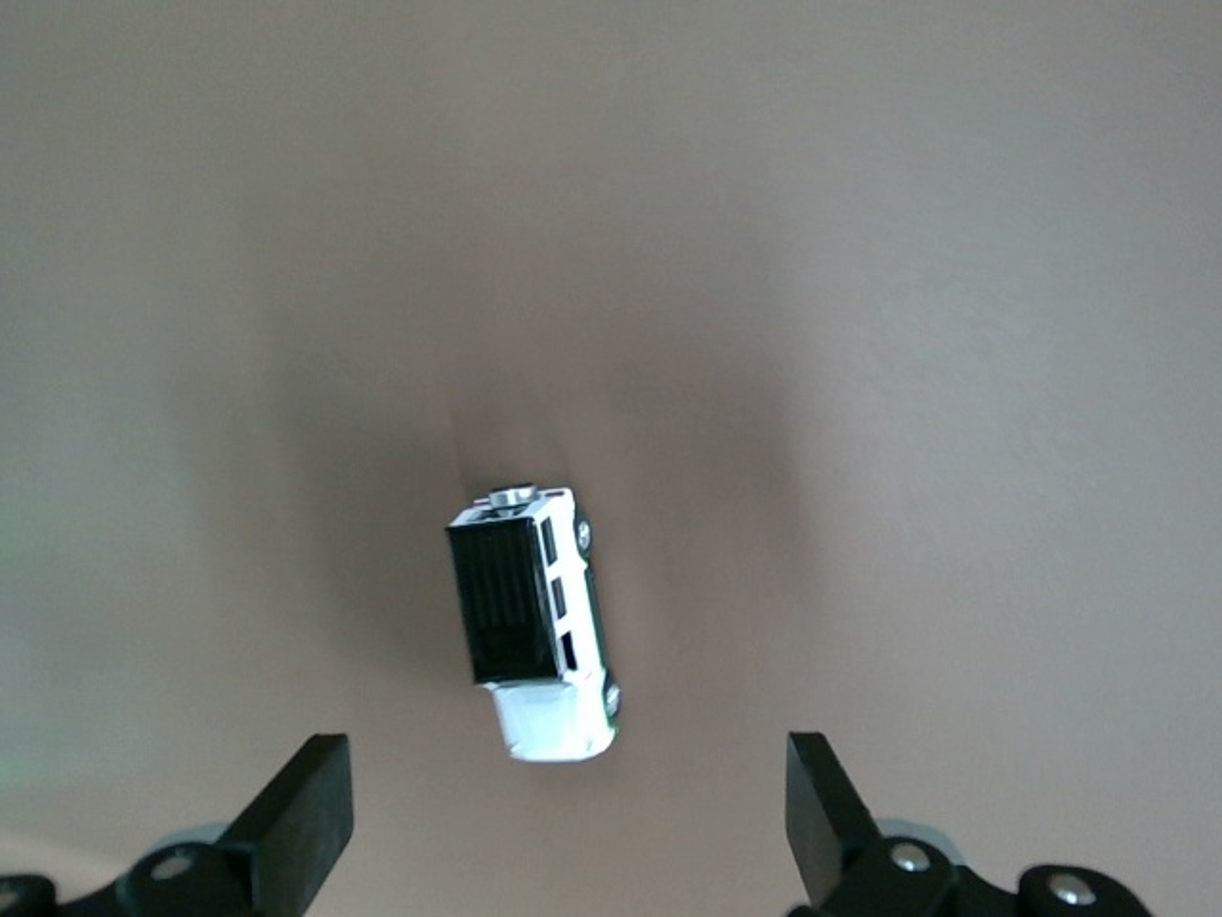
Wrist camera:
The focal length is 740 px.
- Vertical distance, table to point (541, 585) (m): 0.048
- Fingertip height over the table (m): 0.182
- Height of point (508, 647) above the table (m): 0.048
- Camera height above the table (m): 0.329
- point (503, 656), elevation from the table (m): 0.048
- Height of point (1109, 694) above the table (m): 0.000
